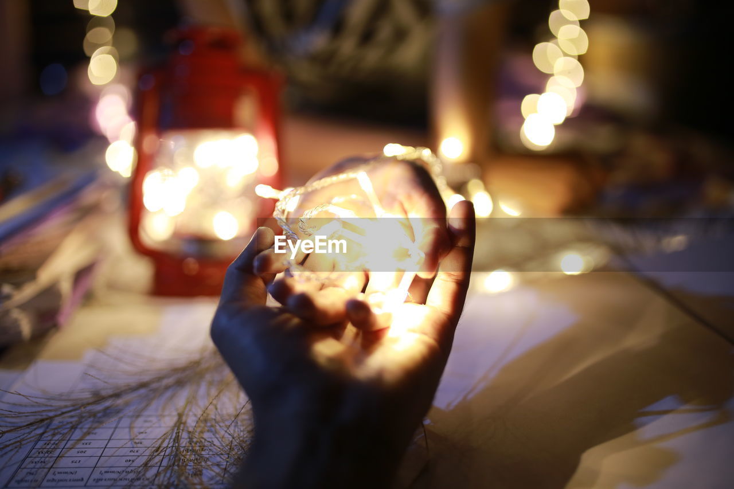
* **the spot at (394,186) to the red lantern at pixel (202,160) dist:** 9 inches
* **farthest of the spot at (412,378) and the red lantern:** the red lantern
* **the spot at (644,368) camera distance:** 16 inches
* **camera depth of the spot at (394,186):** 16 inches
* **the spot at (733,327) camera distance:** 18 inches
